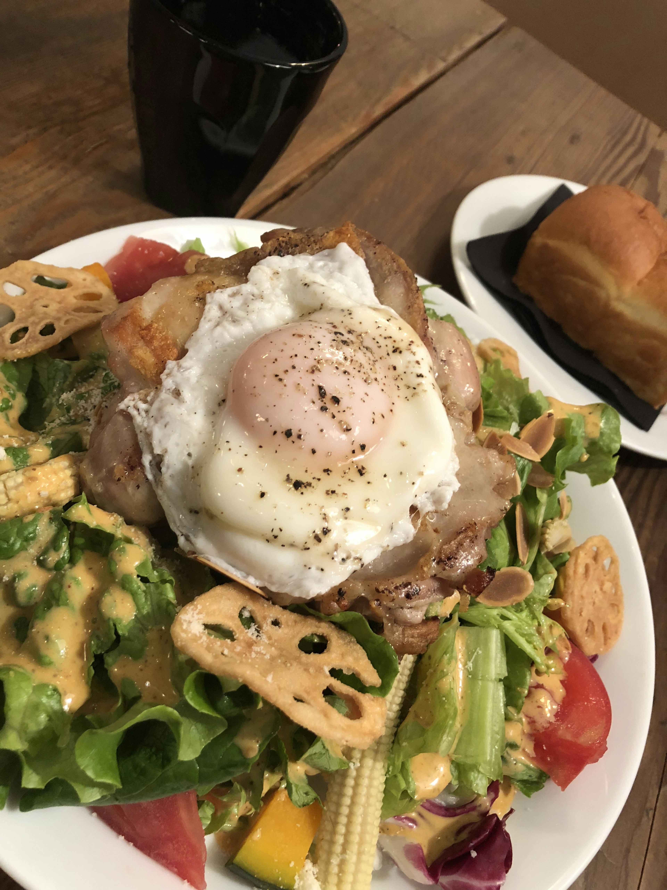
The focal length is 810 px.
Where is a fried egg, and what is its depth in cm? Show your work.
Position in the image: (297, 428)
Opposite edges: (268, 588), (340, 244)
Span in pixels = sqrt((340 - 268)**2 + (588 - 244)**2) = 351 px
Actual span ~ 8.9 cm
Distance from the camera = focal length * actual span / span in pixels = 810 * 8.9 / 351 = 20.5 cm
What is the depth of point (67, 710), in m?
0.19
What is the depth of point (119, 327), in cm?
21.8
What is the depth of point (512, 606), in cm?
26.2
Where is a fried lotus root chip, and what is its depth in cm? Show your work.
Position in the image: (282, 661)
Opposite edges: (186, 606), (383, 720)
Span in pixels = sqrt((383 - 186)**2 + (720 - 606)**2) = 228 px
Actual span ~ 5.5 cm
Distance from the camera = focal length * actual span / span in pixels = 810 * 5.5 / 228 = 19.5 cm
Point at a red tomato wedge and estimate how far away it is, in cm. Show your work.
Position in the image: (575, 724)
Opposite edges: (558, 786), (589, 661)
Span in pixels = sqrt((589 - 558)**2 + (786 - 661)**2) = 129 px
Actual span ~ 4.0 cm
Distance from the camera = focal length * actual span / span in pixels = 810 * 4.0 / 129 = 25.1 cm
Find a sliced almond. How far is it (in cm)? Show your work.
Position in the image: (522, 533)
Opposite edges: (520, 504), (524, 563)
Span in pixels = sqrt((524 - 520)**2 + (563 - 504)**2) = 59 px
Actual span ~ 2.0 cm
Distance from the camera = focal length * actual span / span in pixels = 810 * 2.0 / 59 = 27.5 cm
